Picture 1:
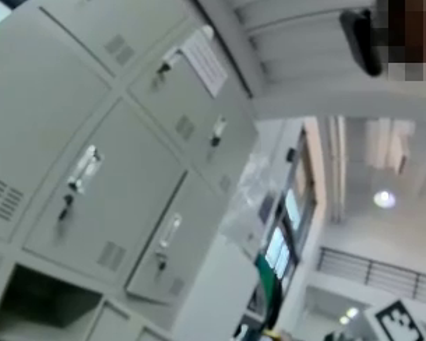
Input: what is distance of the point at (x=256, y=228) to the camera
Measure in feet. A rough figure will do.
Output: 7 feet
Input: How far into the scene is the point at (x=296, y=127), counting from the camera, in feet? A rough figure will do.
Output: 10 feet
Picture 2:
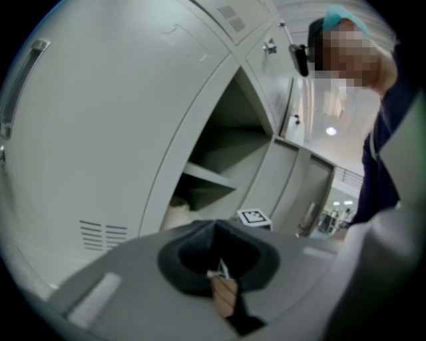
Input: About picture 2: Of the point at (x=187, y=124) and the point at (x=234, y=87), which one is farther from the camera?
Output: the point at (x=234, y=87)
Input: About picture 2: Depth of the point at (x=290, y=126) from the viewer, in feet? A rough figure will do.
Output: 1 foot
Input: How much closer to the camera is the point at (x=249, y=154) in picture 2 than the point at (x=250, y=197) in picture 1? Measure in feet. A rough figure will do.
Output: 3 feet
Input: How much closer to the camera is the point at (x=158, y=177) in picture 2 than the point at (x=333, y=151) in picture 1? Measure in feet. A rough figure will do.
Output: 15 feet
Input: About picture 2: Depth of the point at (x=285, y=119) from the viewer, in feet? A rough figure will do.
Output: 1 foot
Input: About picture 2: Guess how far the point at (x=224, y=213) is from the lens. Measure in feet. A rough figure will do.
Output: 1 foot
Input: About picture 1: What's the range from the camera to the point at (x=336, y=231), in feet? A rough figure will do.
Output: 20 feet
